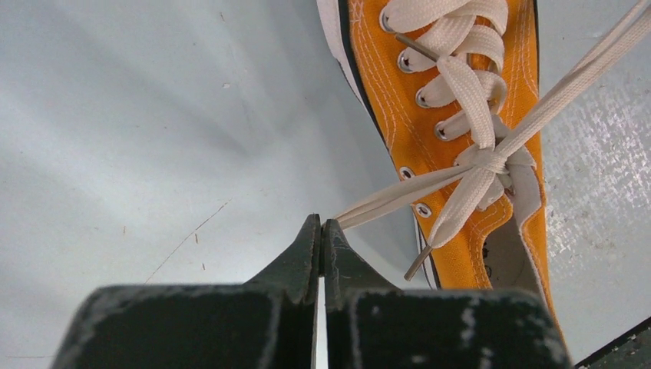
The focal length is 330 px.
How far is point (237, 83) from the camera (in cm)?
15.9
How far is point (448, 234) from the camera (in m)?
0.130
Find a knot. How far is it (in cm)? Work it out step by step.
Location: (487, 159)
Endpoints: (477, 153), (505, 165)
Size in pixels = √((505 - 477)² + (165 - 153)²) = 30 px
Physical size ≈ 1.1 cm
Depth = focal length × physical size / size in pixels = 330 × 1.1 / 30 = 12.1 cm
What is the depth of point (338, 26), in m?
0.121
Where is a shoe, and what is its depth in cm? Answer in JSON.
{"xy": [437, 58], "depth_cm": 11.4}
